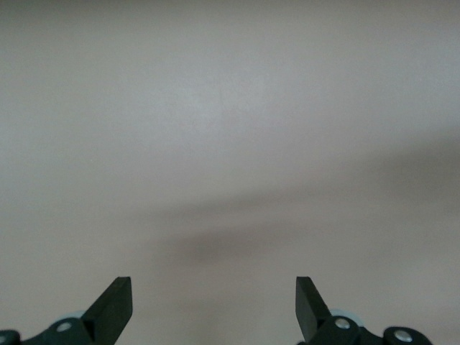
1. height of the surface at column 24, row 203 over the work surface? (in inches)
It's 0.0 inches up.
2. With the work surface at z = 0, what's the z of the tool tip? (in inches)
The drop is 16.0 inches.
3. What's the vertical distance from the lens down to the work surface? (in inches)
The camera is at 22.1 inches.
